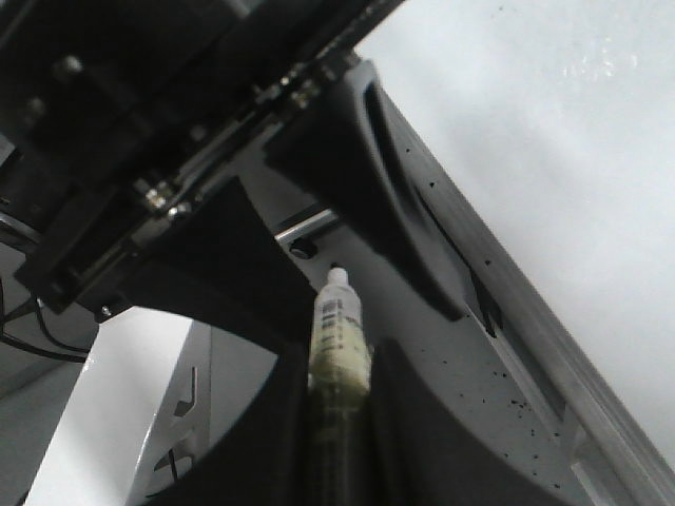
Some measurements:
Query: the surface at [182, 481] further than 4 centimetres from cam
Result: Yes
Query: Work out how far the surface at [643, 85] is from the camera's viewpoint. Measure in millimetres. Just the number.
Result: 208
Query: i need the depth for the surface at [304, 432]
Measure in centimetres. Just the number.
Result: 8.8
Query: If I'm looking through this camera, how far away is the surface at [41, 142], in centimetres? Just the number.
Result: 11.2
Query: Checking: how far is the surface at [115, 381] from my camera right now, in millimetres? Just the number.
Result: 446
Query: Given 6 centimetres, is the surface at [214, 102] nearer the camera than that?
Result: No
